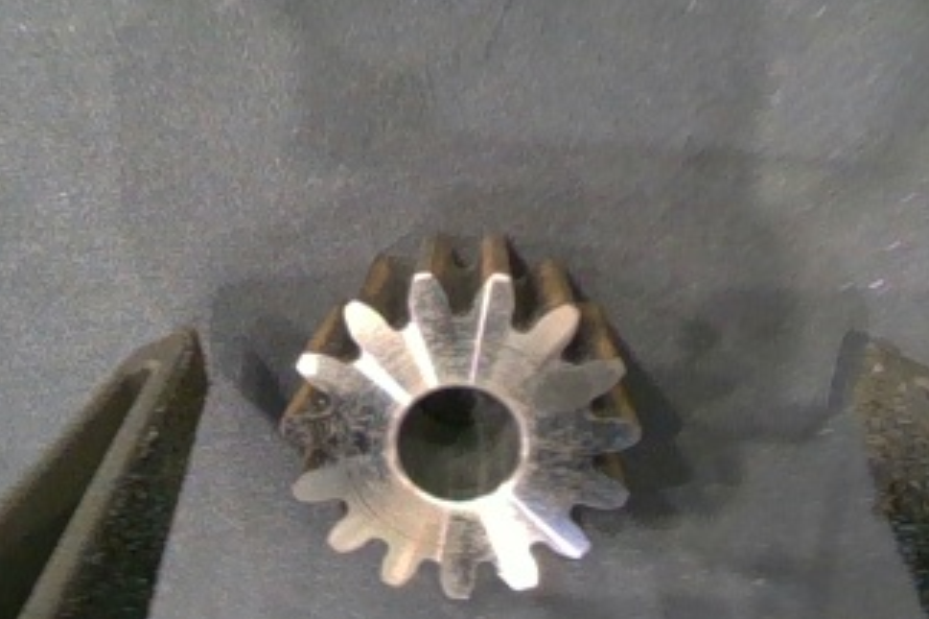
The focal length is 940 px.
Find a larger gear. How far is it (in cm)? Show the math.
Position in the image: (461, 424)
Edges: (376, 540), (570, 286)
Apparent size = sqrt((570 - 376)^2 + (540 - 286)^2) = 320 px
True size: about 4.0 cm
Distance from the camera = focal length * true size / apparent size = 940 * 4.0 / 320 = 11.8 cm
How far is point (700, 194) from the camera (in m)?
0.125
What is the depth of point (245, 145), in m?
0.124
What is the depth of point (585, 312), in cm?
12.3
